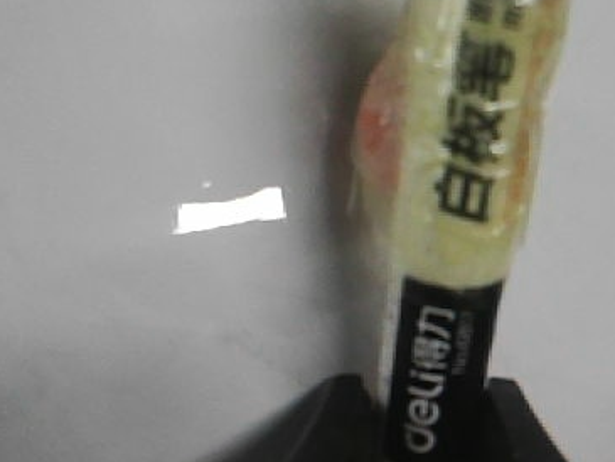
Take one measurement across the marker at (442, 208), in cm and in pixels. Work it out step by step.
Actual size ≈ 2.2 cm
Opposite edges: (360, 192), (524, 225)
Size in the image = √((524 − 360)² + (225 − 192)²) = 167 px
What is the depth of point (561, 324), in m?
0.14
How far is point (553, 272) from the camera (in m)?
0.13
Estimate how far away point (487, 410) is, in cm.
10.2
